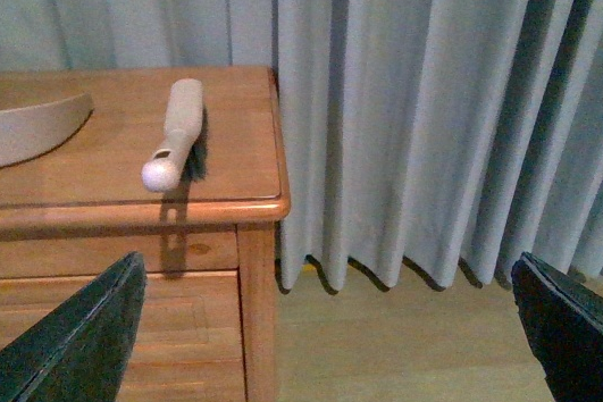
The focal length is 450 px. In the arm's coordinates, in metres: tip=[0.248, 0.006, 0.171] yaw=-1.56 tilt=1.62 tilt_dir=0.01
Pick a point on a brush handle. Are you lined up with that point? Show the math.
Brush handle: pixel (160, 173)
Spot straight below the gripper: below the image
Gap right in the image: about -0.104 m
Gap up in the image: about 0.209 m
Image right, in the arm's axes = (cos(yaw), sin(yaw)) = (cos(-1.56), sin(-1.56)) = (0.011, -1.000)
Image up, in the arm's axes = (-sin(yaw), cos(yaw)) = (1.000, 0.011)
Move = gap right * image right + gap up * image up = -0.104 * (0.011, -1.000) + 0.209 * (1.000, 0.011) = (0.208, 0.106) m
New position = tip + move = (0.248, 0.006) + (0.208, 0.106) = (0.456, 0.112) m
Distance to move = sqrt(0.208^2 + 0.106^2) = 0.233 m
Lined up (within 0.02 m)? 0.233 >= 0.02, so no
